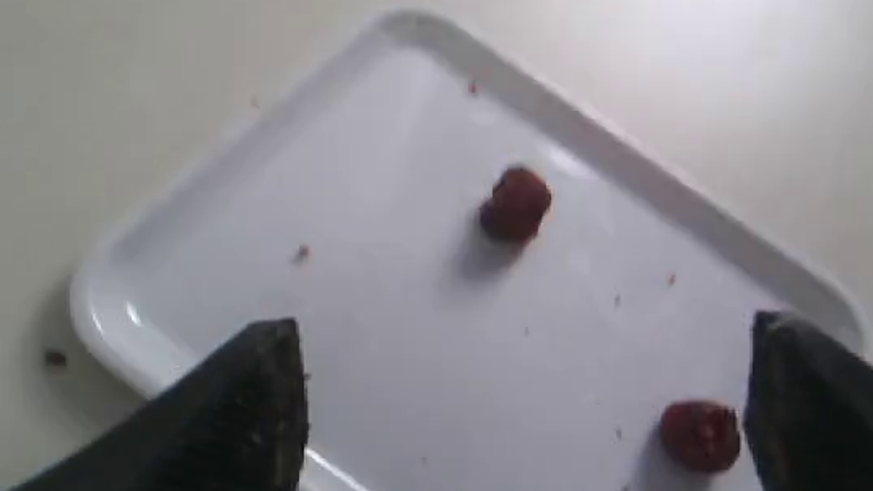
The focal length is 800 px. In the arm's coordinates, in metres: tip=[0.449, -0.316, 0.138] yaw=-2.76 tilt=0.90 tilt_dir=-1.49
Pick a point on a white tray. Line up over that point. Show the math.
White tray: pixel (490, 391)
Where the gripper would land: (348, 485)
Offset right in the picture ≈ 0.046 m
Offset up in the picture ≈ 0.032 m
Picture right, in the arm's axes = (cos(yaw), sin(yaw)) = (cos(-2.76), sin(-2.76)) = (-0.928, -0.372)
Picture up, in the arm's axes = (-sin(yaw), cos(yaw)) = (0.372, -0.928)
Move = offset right × picture right + offset up × picture up = 0.046 × (-0.928, -0.372) + 0.032 × (0.372, -0.928) = (-0.031, -0.047) m
Target = tip + move = (0.449, -0.316) + (-0.031, -0.047) = (0.418, -0.363) m
Distance to move = √((-0.031)² + (-0.047)²) = 0.056 m
Already lined up (within 0.02 m)? 0.056 ≥ 0.02, so no
